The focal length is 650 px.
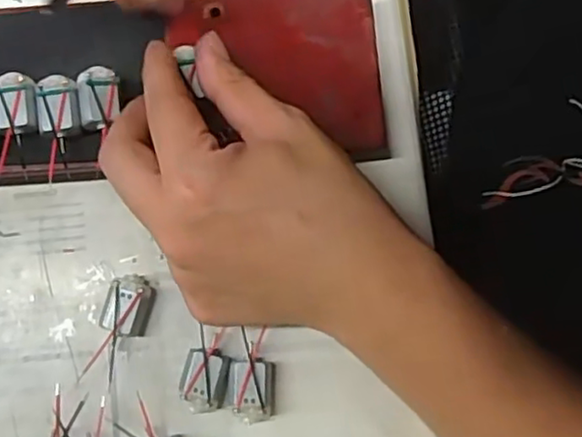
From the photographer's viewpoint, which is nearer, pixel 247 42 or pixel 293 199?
pixel 293 199

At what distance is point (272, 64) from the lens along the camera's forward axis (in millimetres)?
302

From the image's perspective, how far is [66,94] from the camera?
0.281 m

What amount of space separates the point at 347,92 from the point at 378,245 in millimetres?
95

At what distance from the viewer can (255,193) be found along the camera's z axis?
0.774 ft

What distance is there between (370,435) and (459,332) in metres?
0.085

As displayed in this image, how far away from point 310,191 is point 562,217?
207 millimetres

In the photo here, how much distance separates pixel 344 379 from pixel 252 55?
0.157 meters

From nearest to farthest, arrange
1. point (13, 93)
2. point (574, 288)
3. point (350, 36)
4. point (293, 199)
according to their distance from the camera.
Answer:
1. point (293, 199)
2. point (13, 93)
3. point (350, 36)
4. point (574, 288)

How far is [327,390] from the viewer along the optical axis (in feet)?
1.009

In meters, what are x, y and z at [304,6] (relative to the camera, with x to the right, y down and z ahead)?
(0.006, -0.102, 0.312)

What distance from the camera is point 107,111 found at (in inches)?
11.07

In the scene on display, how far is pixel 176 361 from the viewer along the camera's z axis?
305 mm

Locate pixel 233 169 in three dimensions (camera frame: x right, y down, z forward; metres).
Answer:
(-0.021, -0.018, 0.237)

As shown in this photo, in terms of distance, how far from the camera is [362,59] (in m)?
0.312

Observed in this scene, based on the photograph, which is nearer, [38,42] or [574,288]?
[38,42]

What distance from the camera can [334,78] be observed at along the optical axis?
308mm

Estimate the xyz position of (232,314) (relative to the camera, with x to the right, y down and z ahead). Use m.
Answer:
(-0.024, 0.040, 0.268)

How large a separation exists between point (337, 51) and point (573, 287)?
184 mm

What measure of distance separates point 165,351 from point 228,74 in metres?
0.133

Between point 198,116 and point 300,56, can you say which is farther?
point 300,56

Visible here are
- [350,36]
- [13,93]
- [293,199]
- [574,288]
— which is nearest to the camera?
[293,199]

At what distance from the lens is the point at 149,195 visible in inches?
9.89
